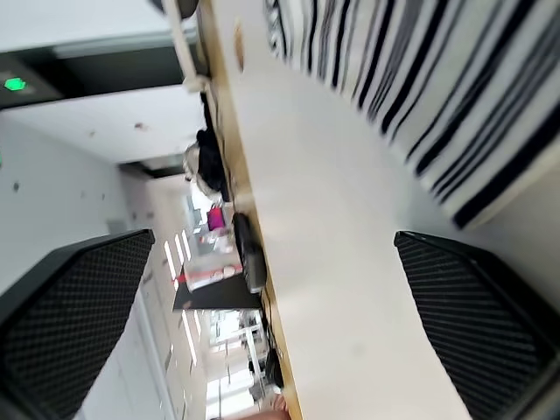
Give me the range from the camera to pixel (432, 66). (in centimetres) Leave out the unit.
Answer: 7.2
how far away is pixel (182, 29) from the camera in this shot
(in centimetres) Leave out the unit.
Answer: 55.3
How far away from the viewer does pixel (317, 188) sit, in centimetres? Leave out the unit.
Answer: 16.8
